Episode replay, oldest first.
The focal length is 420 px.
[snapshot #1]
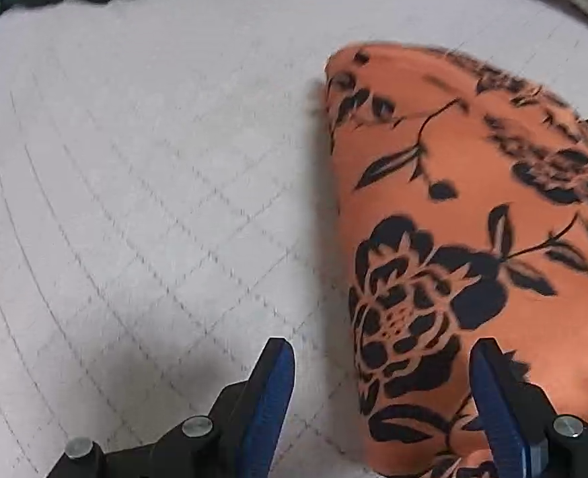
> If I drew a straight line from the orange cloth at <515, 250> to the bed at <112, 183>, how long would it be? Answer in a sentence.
The distance separating the orange cloth at <515, 250> and the bed at <112, 183> is roughly 27.5 centimetres.
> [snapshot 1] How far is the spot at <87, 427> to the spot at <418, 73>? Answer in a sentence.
The estimated distance from the spot at <418, 73> to the spot at <87, 427> is 29.5 centimetres.
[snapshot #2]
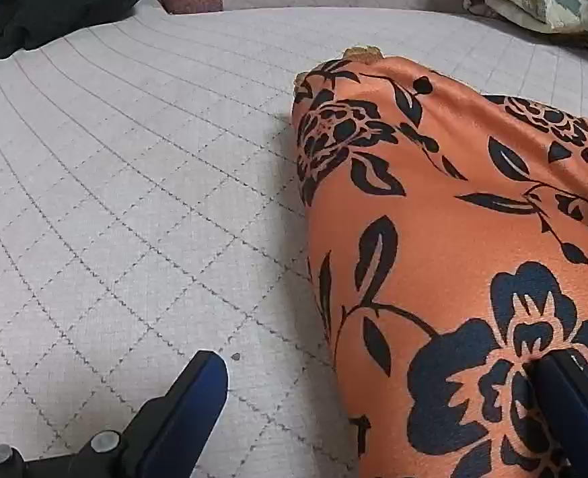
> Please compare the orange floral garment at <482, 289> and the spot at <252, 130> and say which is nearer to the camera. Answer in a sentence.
Looking at the orange floral garment at <482, 289> and the spot at <252, 130>, the camera sits closer to the orange floral garment at <482, 289>.
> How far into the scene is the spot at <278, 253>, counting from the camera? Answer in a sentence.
The spot at <278, 253> appears at a camera distance of 21.6 centimetres.
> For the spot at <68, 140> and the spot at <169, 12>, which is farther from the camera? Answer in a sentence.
Of the pair the spot at <68, 140> and the spot at <169, 12>, the one farther out is the spot at <169, 12>.
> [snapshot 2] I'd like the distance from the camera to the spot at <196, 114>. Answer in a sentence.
The camera sees the spot at <196, 114> at a depth of 30.9 centimetres.
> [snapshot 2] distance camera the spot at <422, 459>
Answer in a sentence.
Measured from the camera, the spot at <422, 459> is 9.1 centimetres away.
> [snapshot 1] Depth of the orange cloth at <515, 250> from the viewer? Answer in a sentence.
In camera coordinates, the orange cloth at <515, 250> has a depth of 15.8 centimetres.
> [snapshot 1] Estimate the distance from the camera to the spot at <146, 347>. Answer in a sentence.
The spot at <146, 347> appears at a camera distance of 22.1 centimetres.
